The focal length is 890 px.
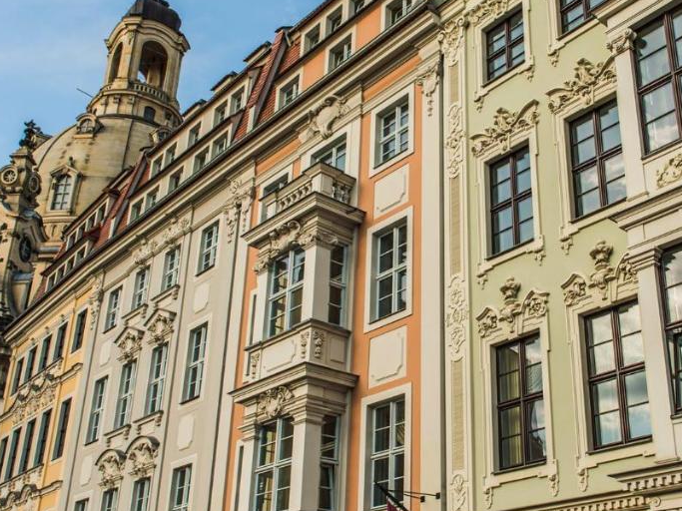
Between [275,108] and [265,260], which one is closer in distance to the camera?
[265,260]

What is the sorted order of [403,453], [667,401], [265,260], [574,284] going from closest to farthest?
[667,401], [574,284], [403,453], [265,260]

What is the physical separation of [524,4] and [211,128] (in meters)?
16.0

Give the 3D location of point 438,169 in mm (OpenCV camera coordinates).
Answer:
(2198, -1935, 19951)

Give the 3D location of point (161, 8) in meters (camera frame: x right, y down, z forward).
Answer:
(-14.12, -19.67, 74.05)

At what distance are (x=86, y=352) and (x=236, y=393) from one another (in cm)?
1396

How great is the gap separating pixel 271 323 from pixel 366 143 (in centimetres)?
519

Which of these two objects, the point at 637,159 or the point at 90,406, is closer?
the point at 637,159

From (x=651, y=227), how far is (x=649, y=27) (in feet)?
12.7

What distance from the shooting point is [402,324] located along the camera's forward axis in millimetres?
19386

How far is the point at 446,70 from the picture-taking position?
21046mm

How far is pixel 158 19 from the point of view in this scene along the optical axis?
73020 millimetres

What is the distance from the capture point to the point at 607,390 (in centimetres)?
1429

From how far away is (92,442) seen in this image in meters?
31.5

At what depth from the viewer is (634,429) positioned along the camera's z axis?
13605 millimetres

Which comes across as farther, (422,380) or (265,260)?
(265,260)

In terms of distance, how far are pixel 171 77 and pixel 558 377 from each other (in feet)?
204

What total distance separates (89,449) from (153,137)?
130ft

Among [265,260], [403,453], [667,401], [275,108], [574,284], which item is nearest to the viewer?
[667,401]

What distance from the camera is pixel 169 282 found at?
100 ft

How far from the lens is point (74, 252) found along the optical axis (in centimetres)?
4164

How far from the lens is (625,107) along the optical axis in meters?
14.6

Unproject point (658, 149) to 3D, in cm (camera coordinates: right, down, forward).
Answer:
(505, -170, 1379)
